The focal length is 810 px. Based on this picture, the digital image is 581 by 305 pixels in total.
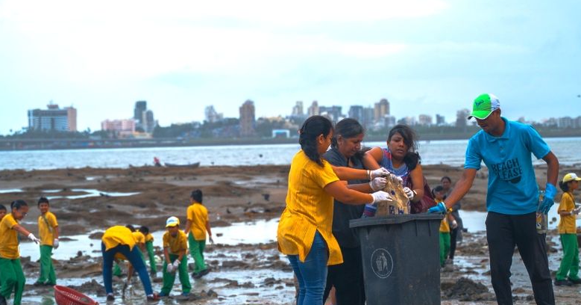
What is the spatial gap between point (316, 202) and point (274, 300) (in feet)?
17.3

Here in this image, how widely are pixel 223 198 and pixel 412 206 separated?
26.4m

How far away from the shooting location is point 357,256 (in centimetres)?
682

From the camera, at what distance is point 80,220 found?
26.1m

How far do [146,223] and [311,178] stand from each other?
1947 centimetres

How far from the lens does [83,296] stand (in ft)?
34.7

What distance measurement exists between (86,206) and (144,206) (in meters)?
2.17

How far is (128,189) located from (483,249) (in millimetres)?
25725

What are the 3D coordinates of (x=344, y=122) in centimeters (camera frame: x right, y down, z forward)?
(45, -25, 691)

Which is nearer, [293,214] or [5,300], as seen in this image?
[293,214]

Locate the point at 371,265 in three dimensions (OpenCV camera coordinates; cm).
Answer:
(62, 86, 624)

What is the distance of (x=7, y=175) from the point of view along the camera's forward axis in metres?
59.2

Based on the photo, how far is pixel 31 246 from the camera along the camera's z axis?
66.3 ft

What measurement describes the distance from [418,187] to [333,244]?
3.94ft

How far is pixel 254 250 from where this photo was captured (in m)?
18.1

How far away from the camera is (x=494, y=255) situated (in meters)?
6.74

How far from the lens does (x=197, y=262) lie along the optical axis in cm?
1407

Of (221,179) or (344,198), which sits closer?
(344,198)

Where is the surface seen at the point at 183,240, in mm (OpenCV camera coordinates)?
(-1624, 1335, 12295)

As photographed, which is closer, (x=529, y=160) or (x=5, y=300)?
(x=529, y=160)

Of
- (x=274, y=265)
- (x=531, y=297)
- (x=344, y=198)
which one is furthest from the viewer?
(x=274, y=265)

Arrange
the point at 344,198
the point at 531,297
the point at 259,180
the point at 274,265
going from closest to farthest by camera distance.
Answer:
the point at 344,198, the point at 531,297, the point at 274,265, the point at 259,180

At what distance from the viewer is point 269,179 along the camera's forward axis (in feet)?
150
